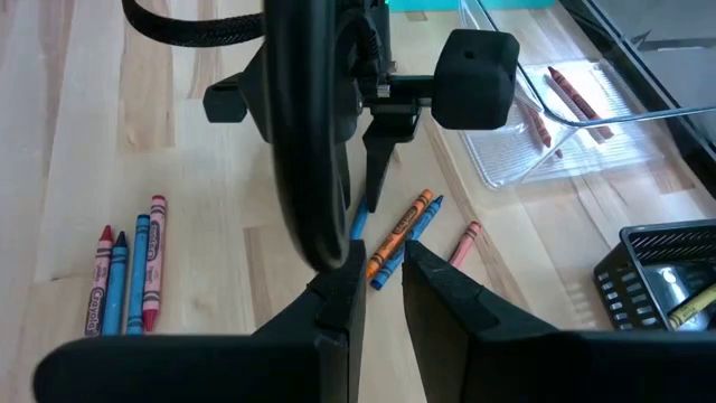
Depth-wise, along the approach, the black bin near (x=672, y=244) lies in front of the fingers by 13.3 centimeters.
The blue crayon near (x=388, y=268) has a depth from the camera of 25.1 centimeters.
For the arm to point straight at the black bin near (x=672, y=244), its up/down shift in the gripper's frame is 6.3 centimeters down.
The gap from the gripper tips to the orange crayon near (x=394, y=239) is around 15.4 centimeters.
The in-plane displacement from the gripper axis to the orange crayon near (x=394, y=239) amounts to 1.7 centimeters to the right and 6.2 centimeters down.
